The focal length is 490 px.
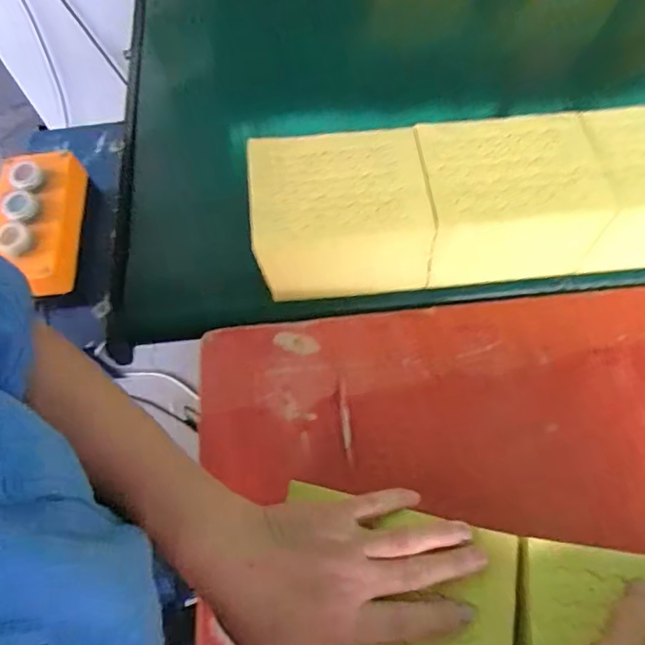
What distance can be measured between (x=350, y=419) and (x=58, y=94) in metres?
0.885

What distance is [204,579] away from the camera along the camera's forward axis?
30.5 centimetres

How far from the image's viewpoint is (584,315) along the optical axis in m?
0.518

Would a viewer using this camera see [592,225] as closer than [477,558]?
No

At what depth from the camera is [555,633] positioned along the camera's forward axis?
0.311 m

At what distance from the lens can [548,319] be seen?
1.699 ft

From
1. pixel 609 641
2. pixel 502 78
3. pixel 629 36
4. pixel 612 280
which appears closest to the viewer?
pixel 609 641

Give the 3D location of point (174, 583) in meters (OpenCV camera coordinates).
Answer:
(-0.129, 0.227, 0.427)

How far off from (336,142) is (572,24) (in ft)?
1.938

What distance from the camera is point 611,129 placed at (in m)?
0.471

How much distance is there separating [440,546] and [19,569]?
243 mm

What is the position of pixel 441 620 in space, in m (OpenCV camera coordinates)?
(0.074, 0.187, 0.307)

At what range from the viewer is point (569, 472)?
45.7 centimetres

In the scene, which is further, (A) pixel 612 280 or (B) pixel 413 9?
(B) pixel 413 9

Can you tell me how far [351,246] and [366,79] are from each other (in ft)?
2.079

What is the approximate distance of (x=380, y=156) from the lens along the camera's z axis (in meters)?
0.463

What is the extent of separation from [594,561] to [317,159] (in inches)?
15.33

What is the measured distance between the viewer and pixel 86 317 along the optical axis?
1.620 feet

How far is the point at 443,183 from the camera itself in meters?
0.447

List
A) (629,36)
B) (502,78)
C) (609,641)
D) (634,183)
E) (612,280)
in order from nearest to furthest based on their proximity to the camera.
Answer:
(609,641), (634,183), (612,280), (629,36), (502,78)

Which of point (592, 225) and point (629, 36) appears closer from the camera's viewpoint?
point (592, 225)

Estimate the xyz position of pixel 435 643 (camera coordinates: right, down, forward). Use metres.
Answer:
(0.071, 0.201, 0.308)

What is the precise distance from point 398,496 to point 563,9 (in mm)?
820
